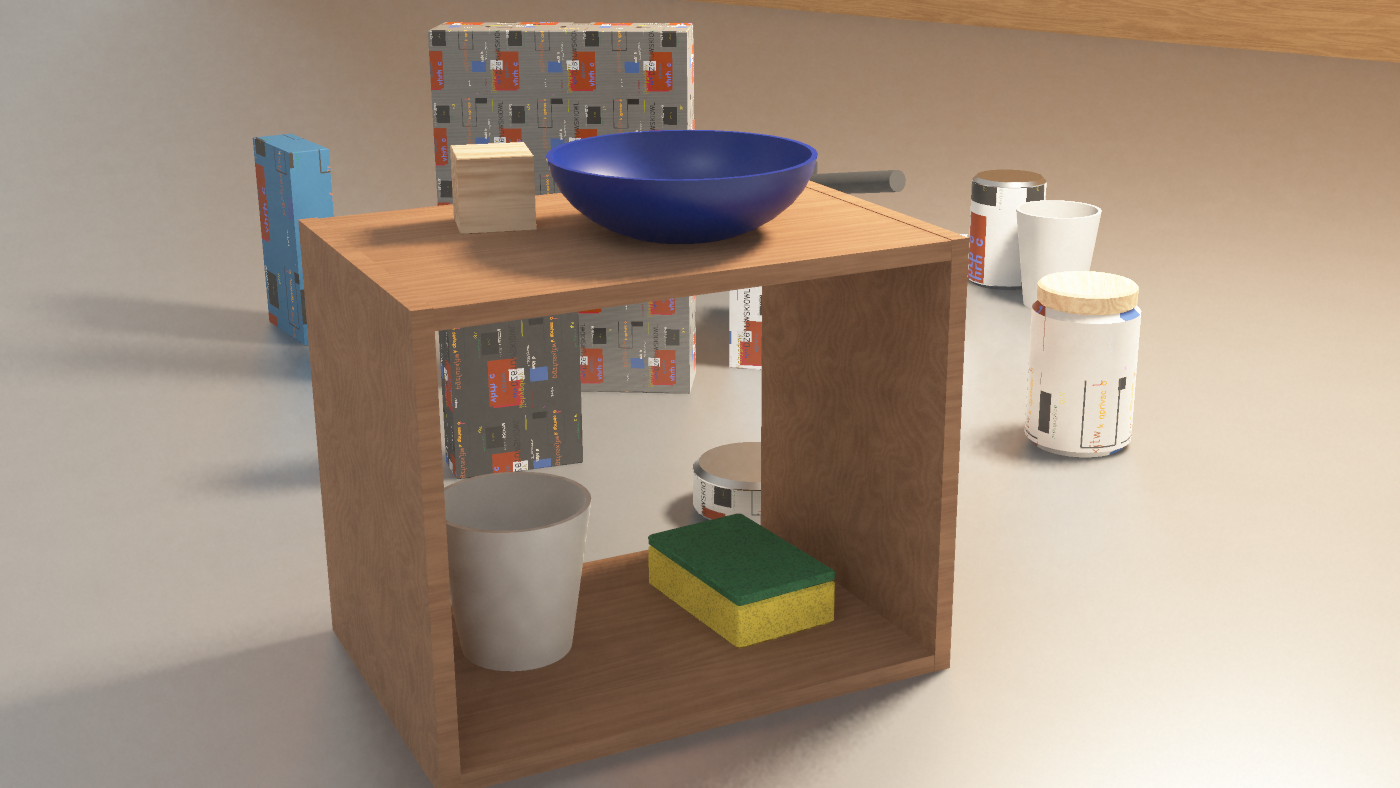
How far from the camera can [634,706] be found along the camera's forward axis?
89.5 cm

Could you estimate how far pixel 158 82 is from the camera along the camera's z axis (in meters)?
3.123

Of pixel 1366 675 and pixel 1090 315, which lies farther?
pixel 1090 315

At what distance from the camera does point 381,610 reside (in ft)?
2.905

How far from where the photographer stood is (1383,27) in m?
3.273

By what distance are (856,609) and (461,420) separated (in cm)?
35.8

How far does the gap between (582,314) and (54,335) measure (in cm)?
53.9

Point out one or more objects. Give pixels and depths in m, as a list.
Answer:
- cup (1054,240): 1.609 m
- jar (1082,363): 1.238 m

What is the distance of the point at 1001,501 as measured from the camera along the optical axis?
1.186m

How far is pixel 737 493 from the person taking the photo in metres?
1.130

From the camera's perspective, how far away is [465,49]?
133.7 cm

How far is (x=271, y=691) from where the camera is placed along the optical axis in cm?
93.4

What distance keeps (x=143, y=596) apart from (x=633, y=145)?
41.8 cm

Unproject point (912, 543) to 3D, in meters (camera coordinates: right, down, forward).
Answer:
(0.119, 0.084, 0.951)

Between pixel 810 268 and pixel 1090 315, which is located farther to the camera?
pixel 1090 315

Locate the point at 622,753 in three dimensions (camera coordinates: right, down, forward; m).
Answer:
(-0.040, 0.184, 0.870)

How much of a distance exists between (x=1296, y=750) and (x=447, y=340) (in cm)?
62.8

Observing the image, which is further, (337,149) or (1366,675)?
(337,149)
